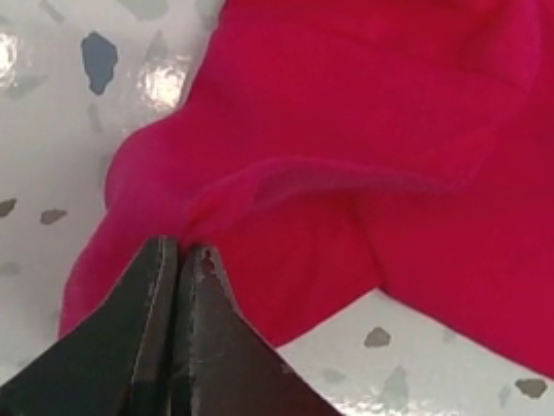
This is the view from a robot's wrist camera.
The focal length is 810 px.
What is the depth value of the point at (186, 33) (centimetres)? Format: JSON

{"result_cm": 28.3}

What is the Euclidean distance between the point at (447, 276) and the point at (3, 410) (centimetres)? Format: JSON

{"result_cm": 24.9}

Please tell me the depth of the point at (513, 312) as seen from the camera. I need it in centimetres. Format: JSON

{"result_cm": 31.6}

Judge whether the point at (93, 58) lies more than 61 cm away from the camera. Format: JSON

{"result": false}

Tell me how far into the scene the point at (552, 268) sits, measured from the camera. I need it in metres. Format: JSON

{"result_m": 0.319}

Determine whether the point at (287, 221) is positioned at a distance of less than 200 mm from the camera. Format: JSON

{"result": false}

